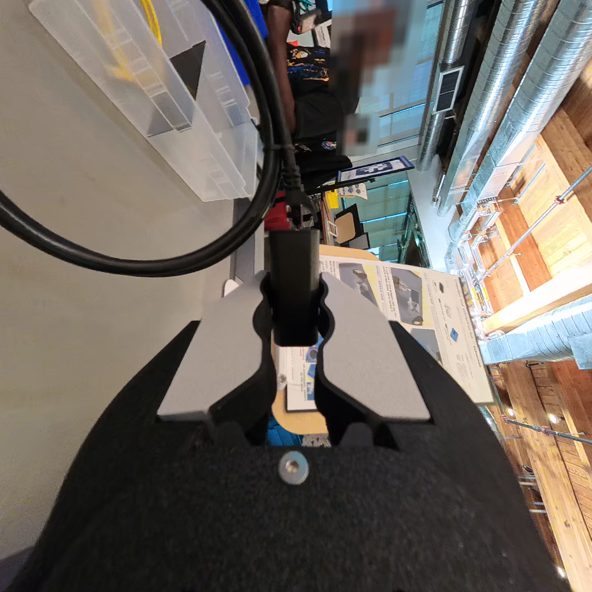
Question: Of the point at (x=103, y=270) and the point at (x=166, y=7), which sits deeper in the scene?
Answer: point at (x=166, y=7)

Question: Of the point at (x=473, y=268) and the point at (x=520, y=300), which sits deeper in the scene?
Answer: point at (x=473, y=268)

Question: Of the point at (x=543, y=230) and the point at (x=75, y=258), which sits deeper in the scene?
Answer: point at (x=543, y=230)

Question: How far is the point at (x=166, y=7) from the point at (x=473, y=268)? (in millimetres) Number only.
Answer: 5686

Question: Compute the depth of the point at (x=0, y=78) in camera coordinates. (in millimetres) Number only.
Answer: 206

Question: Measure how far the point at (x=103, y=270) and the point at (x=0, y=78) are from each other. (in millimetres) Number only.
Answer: 263

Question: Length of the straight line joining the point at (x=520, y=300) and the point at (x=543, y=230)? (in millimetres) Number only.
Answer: 1110

